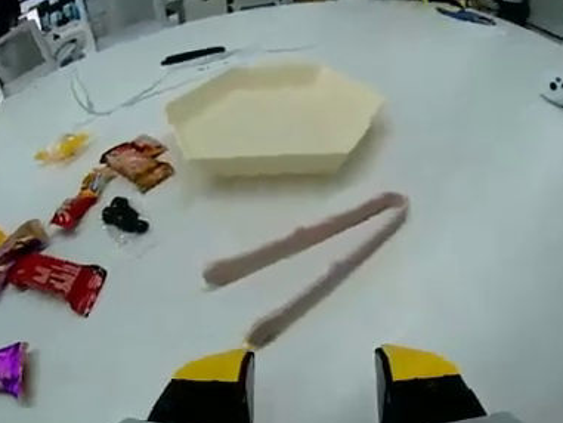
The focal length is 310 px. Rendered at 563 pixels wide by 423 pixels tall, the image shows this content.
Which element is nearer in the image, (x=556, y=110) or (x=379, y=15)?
(x=556, y=110)

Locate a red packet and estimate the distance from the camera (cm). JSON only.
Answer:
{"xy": [58, 277], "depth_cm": 17.5}

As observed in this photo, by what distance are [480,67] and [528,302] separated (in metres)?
0.506

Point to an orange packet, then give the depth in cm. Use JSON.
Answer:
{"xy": [136, 160], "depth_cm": 26.6}

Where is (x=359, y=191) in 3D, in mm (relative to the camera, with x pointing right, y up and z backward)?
(59, 15, -231)

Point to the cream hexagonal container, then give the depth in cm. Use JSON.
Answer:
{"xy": [274, 117], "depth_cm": 31.6}

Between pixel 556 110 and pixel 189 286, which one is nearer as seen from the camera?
pixel 189 286

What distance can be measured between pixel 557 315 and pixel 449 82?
378 millimetres

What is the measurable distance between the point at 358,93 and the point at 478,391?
28.6 centimetres

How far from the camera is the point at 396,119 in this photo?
30.9cm

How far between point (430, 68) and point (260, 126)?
0.327 metres

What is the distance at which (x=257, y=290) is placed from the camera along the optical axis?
0.178 m

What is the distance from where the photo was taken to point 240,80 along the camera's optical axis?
36.1cm

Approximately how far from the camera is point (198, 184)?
0.251 metres

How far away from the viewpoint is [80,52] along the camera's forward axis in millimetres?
1593

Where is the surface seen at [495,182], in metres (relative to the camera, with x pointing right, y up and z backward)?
(0.188, 0.025, -0.228)

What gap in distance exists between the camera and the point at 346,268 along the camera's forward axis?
0.182m

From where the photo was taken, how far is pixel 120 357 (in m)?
0.149

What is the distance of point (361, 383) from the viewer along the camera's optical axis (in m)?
0.134

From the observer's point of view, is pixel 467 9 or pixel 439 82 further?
pixel 467 9
